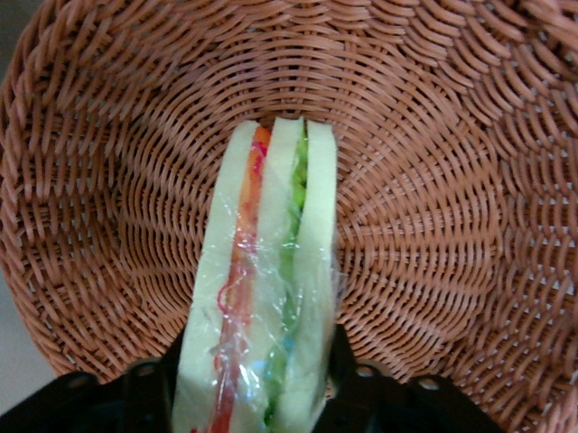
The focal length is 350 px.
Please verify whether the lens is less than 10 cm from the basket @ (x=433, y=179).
no
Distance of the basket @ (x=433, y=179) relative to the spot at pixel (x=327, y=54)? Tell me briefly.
About 8.3 cm.
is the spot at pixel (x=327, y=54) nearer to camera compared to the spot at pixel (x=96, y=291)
yes
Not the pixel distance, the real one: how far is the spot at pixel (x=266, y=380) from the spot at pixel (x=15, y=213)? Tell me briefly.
Just about 14.7 cm.
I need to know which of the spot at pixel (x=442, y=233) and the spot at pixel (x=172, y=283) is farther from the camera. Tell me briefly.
The spot at pixel (x=172, y=283) is farther.
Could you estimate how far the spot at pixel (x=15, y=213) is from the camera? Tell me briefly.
Approximately 17.0 cm.
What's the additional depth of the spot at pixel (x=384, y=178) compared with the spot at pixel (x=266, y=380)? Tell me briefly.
The gap is 6.4 cm.
